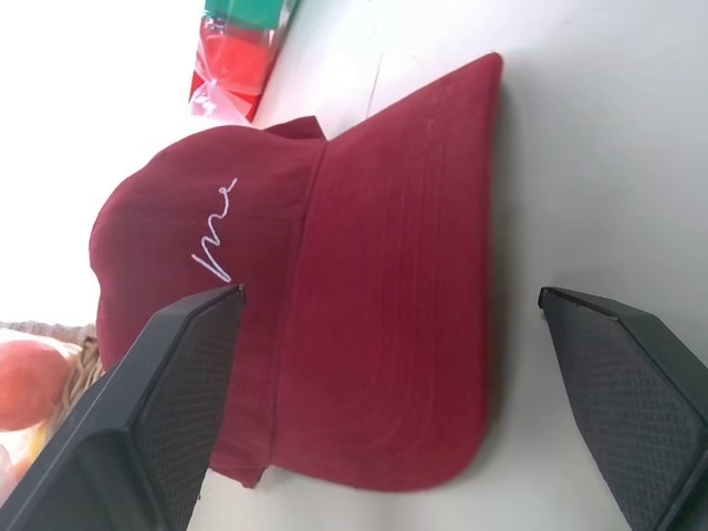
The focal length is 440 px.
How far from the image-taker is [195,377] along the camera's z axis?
0.072 metres

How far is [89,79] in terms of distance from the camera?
70.6 centimetres

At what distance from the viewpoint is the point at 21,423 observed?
1.245 ft

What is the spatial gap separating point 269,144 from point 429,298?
0.442ft

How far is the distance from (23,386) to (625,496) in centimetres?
47.1

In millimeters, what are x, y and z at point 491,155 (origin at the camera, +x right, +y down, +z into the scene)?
(39, -32, 124)

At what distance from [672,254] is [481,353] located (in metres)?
0.046

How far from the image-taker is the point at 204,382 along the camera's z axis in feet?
0.250

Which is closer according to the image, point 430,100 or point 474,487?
point 474,487

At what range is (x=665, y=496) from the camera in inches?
2.44

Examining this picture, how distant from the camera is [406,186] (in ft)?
0.450

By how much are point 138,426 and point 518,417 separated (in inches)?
3.24

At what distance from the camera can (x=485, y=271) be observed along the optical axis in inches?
4.52

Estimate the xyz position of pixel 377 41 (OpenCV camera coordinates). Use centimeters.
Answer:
(1.4, -13.3, 25.4)

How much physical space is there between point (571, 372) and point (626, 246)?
31 millimetres

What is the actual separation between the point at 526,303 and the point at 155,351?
85 millimetres

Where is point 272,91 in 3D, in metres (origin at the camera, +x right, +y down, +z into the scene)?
(-0.098, -0.212, 0.521)

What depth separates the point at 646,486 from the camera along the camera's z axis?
0.066m

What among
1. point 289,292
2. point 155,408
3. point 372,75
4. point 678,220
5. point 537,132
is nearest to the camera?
point 155,408

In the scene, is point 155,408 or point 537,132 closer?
point 155,408

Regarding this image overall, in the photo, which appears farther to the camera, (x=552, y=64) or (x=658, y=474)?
(x=552, y=64)

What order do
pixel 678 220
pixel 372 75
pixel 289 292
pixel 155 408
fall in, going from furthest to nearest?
pixel 372 75
pixel 289 292
pixel 678 220
pixel 155 408

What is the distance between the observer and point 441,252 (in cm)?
12.3
